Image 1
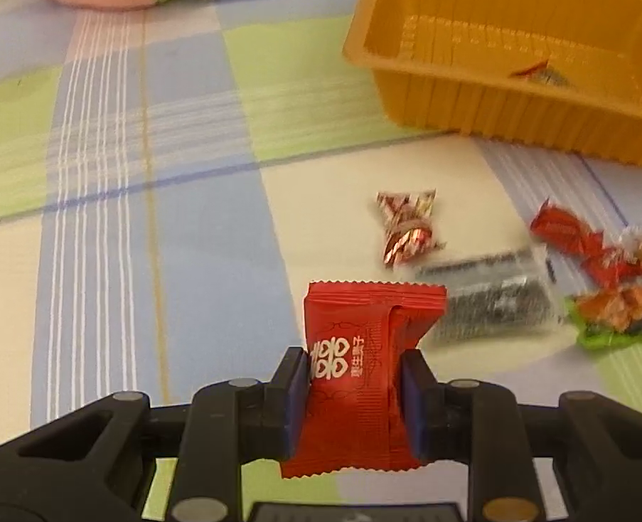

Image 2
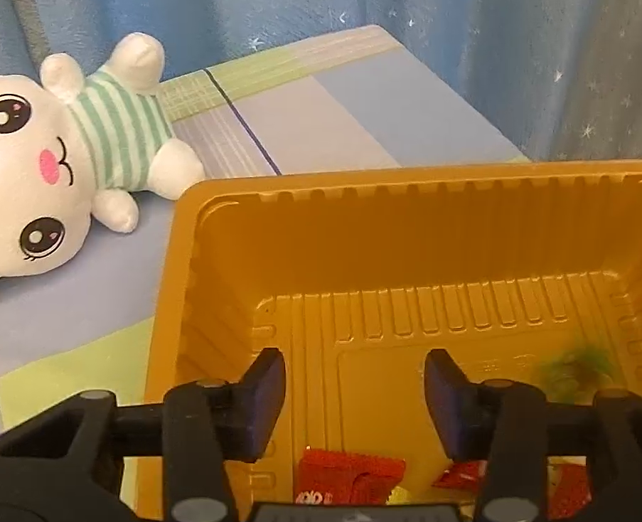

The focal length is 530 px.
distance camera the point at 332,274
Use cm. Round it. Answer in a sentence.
The distance from the camera to the point at 332,274 comes out to 29 cm.
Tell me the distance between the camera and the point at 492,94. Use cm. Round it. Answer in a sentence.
Relative to the camera, the point at 492,94 sits at a depth of 77 cm.
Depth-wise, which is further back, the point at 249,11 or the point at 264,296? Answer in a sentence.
When the point at 249,11 and the point at 264,296 are compared by camera distance, the farther is the point at 249,11.
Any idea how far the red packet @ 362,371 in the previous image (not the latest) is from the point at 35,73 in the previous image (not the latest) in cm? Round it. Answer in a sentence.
The segment joining the red packet @ 362,371 in the previous image (not the latest) and the point at 35,73 in the previous image (not the latest) has a length of 43 cm.
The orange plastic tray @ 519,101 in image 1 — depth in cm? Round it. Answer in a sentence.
The orange plastic tray @ 519,101 in image 1 lies at roughly 30 cm from the camera.
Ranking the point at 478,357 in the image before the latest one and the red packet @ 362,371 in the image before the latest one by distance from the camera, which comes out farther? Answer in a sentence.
Of the point at 478,357 in the image before the latest one and the red packet @ 362,371 in the image before the latest one, the one with the larger depth is the point at 478,357 in the image before the latest one.
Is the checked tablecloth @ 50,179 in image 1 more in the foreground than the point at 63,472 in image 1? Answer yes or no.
No.
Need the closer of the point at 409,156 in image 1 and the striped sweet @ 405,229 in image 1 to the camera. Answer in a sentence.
Between the striped sweet @ 405,229 in image 1 and the point at 409,156 in image 1, the nearer to the camera turns out to be the striped sweet @ 405,229 in image 1.
